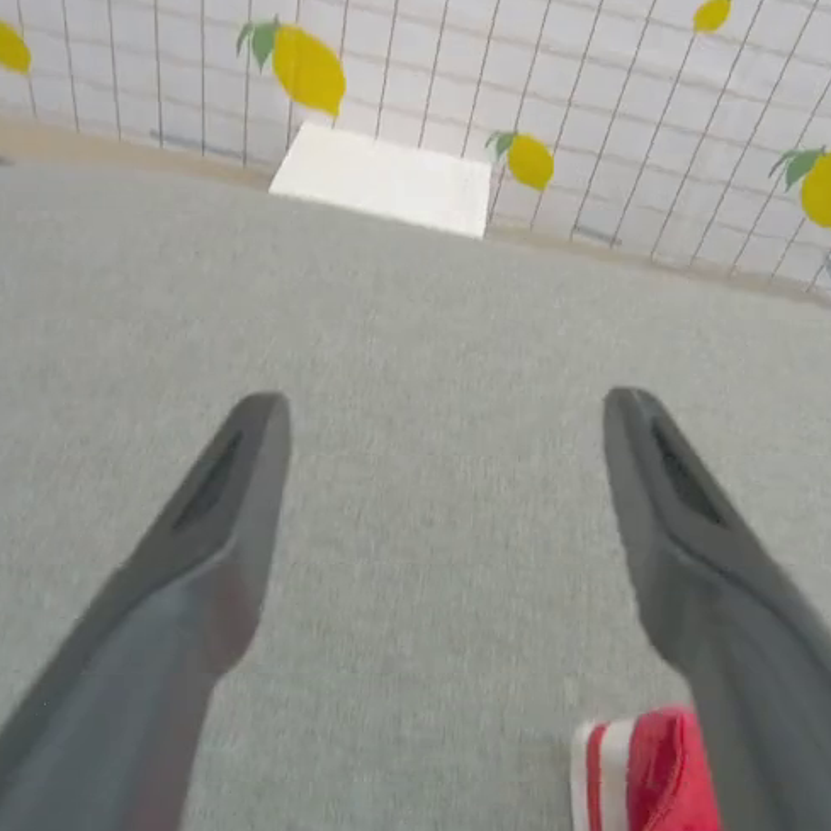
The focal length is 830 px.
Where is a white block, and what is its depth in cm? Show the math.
Position in the image: (391, 180)
Edge pixels: (285, 156), (486, 200)
Size in pixels = sqrt((486 - 285)^2 + (200 - 156)^2) = 206 px
Actual size: about 21.8 cm
Depth = focal length * actual size / size in pixels = 830 * 21.8 / 206 = 87.8 cm
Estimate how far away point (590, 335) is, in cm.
38.8
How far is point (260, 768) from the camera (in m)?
0.223
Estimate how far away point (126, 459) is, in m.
0.294
